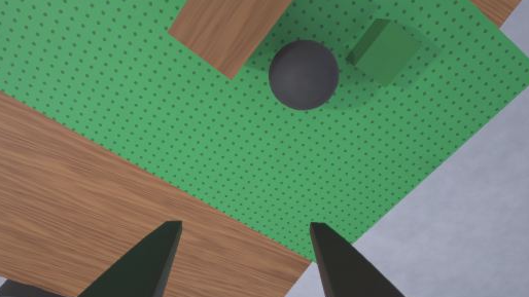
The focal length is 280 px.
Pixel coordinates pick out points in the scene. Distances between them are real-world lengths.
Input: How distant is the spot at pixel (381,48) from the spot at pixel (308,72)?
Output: 0.067m.
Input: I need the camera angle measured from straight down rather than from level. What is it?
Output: 28°.
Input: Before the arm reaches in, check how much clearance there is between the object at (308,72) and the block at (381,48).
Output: 0.013m.
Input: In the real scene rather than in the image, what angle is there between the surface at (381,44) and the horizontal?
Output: 1°.
